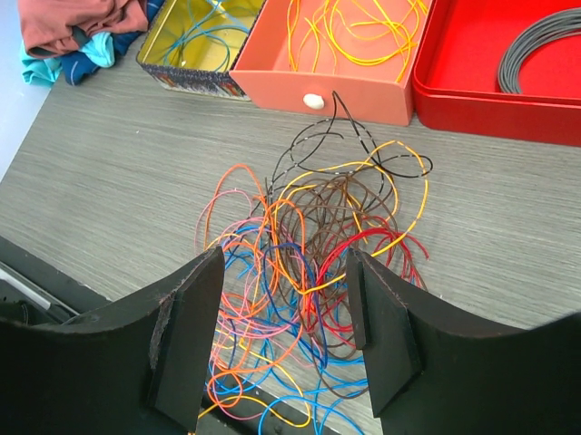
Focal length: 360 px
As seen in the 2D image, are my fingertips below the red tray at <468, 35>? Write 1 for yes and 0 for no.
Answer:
1.
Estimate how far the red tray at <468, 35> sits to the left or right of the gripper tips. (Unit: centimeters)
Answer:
It's 17.7 centimeters to the right.
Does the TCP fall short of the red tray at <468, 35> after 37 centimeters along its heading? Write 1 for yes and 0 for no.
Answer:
0
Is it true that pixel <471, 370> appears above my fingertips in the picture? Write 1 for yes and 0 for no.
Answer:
0.
